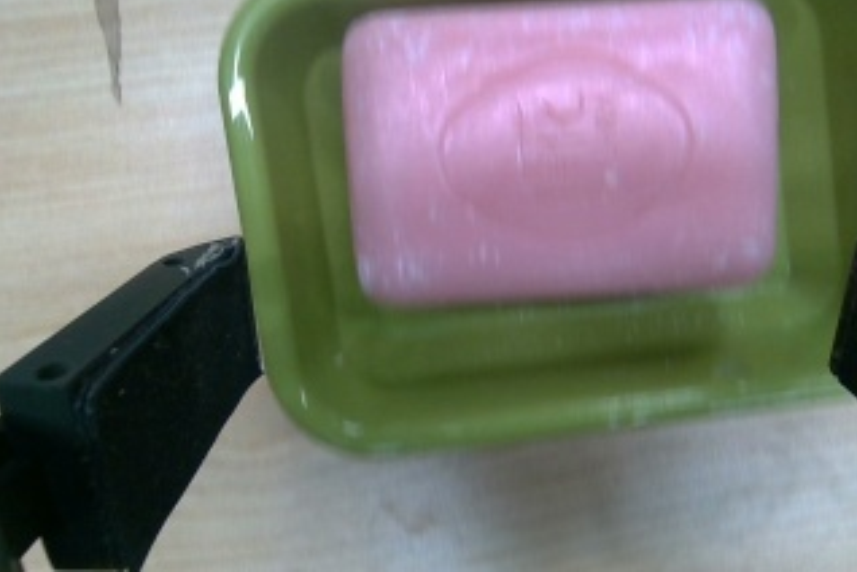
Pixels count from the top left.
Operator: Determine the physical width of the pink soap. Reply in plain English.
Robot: Approximately 52 mm.
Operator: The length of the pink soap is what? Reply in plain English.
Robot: About 73 mm, I think.
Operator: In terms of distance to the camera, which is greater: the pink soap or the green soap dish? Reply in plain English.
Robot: That's the green soap dish.
